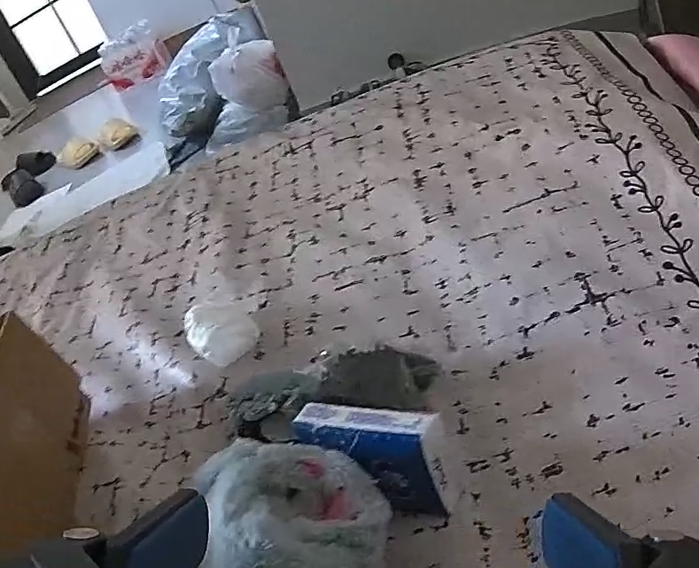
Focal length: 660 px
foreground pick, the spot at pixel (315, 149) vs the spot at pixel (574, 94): the spot at pixel (574, 94)
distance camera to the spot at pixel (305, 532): 235 millimetres
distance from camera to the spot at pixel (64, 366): 430 millimetres
